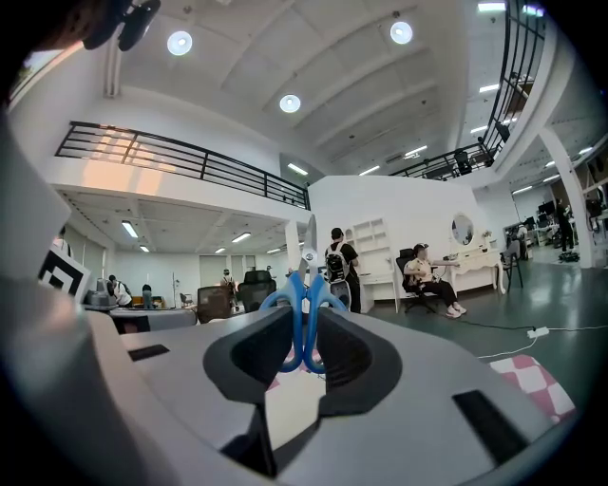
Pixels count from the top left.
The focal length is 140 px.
Camera distance of the point at (187, 210) in m?
2.69 m.
Of the point at (400, 276) and the point at (326, 217), which one is farther from the camera?
The point at (326, 217) is more distant.
Estimate depth: the point at (203, 155). Use m.
2.53 m.
Answer this for the image: the point at (389, 303) closer to the camera than the point at (349, 236)? (Y/N)
Y
What is the Euclidean distance between the point at (203, 155) and the point at (400, 276) in m?
Approximately 4.86 m.
need distance the point at (389, 303) to the point at (187, 210)
Use m.
That's roughly 4.88 m.
What's the camera's distance to the point at (400, 200) in m?
Roughly 2.69 m.
